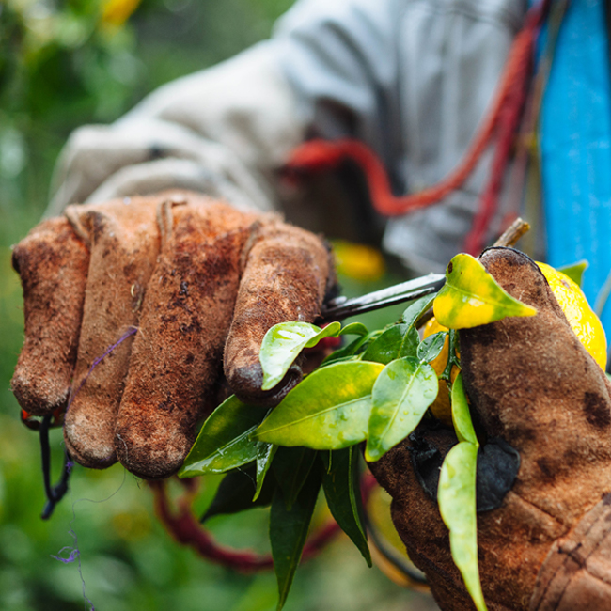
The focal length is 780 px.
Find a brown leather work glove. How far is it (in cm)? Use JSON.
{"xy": [172, 310], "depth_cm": 28.0}
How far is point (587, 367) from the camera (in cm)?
24.2
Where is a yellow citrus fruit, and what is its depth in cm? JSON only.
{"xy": [577, 313], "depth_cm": 26.6}
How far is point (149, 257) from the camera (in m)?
0.301
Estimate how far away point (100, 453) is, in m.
0.276
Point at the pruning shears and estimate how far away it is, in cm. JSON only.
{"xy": [382, 297], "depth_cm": 28.8}
